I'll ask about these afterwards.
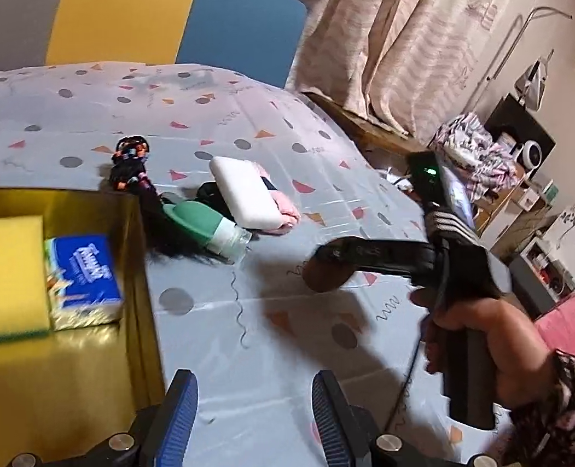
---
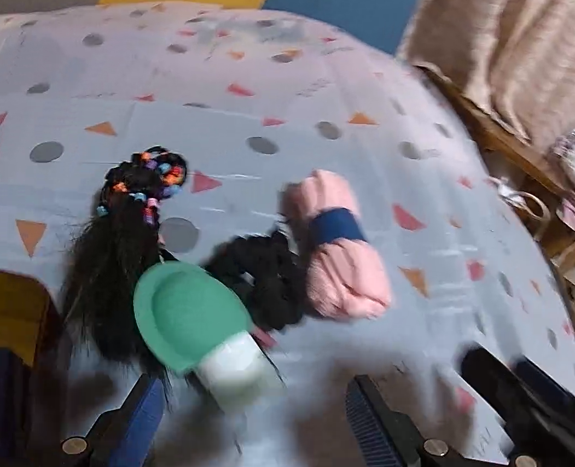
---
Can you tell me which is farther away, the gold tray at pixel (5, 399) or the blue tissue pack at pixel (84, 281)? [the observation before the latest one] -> the blue tissue pack
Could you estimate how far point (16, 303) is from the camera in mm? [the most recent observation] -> 124 mm
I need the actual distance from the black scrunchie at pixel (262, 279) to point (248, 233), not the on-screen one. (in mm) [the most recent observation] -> 66 mm
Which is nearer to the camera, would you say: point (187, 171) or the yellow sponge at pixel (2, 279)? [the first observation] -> the yellow sponge at pixel (2, 279)
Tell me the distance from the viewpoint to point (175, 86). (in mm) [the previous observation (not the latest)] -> 701 mm
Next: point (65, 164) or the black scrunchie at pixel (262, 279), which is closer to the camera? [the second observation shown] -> the black scrunchie at pixel (262, 279)
